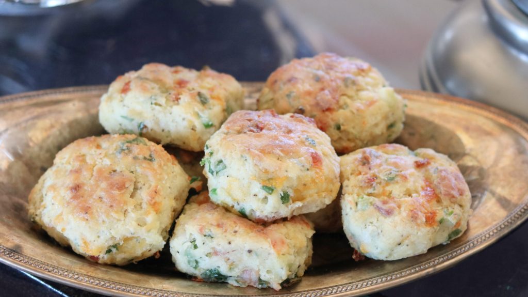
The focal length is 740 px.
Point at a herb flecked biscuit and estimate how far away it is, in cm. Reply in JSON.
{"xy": [110, 198], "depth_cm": 30.5}
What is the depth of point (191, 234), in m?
0.301
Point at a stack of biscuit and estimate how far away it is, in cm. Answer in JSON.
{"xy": [250, 174], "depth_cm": 29.6}
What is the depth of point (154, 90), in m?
0.342
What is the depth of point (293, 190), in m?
0.298
